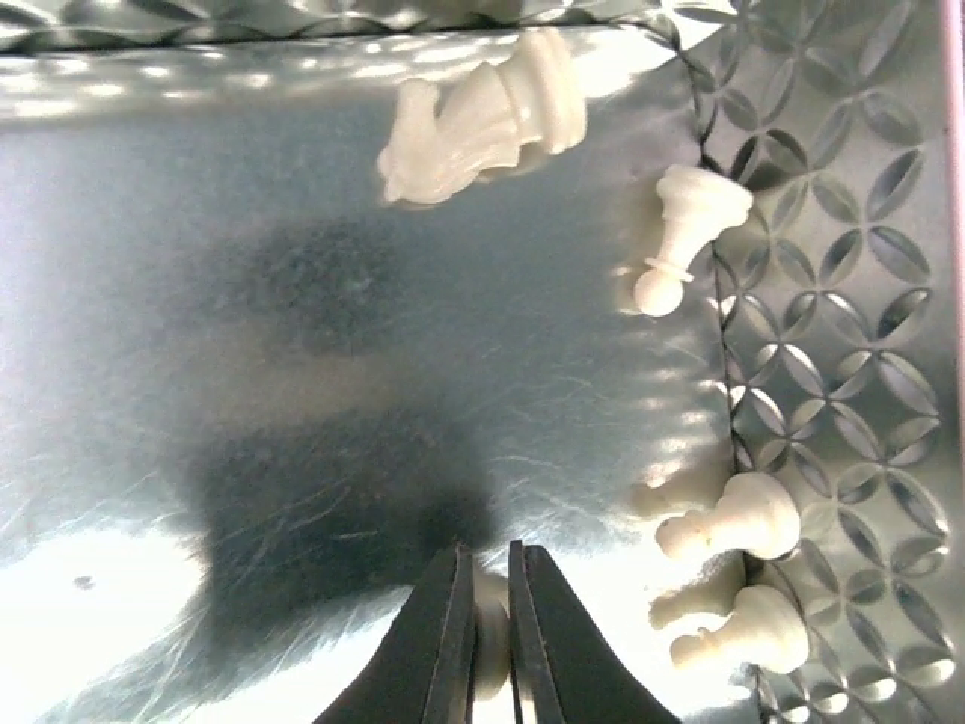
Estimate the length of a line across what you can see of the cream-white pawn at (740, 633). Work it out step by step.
True size ≈ 1.3 cm
Opposite edges: (739, 663), (742, 590)
Size in the image = √((742 − 739)² + (663 − 590)²) = 73 px
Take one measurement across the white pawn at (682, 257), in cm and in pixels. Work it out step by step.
True size ≈ 2.5 cm
Opposite edges: (664, 314), (711, 172)
Size in the image = √((711 − 664)² + (314 − 172)²) = 150 px
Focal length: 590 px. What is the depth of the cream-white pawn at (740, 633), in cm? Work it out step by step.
Depth = focal length × true size / size in the image = 590 × 1.3 / 73 = 10.5 cm
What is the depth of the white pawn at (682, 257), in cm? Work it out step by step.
Depth = focal length × true size / size in the image = 590 × 2.5 / 150 = 9.8 cm
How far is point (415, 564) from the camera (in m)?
0.102
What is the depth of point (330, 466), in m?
0.096
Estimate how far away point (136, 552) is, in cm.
8.9
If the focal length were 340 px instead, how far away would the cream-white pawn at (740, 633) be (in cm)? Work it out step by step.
Depth = focal length × true size / size in the image = 340 × 1.3 / 73 = 6.1 cm
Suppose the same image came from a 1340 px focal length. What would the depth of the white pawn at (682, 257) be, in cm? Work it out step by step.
Depth = focal length × true size / size in the image = 1340 × 2.5 / 150 = 22.3 cm
